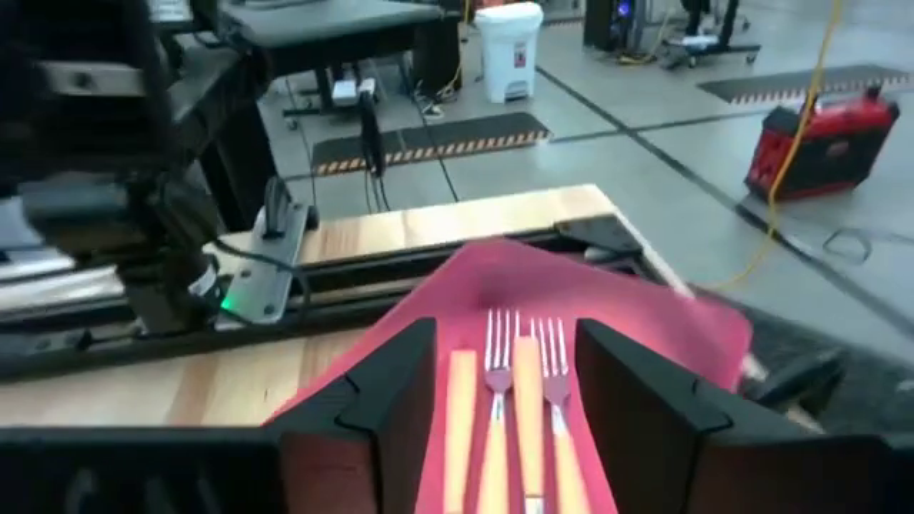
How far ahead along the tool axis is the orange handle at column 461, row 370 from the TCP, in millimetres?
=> 167 mm
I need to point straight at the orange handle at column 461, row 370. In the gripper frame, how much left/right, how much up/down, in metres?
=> Left 0.012 m; down 0.122 m
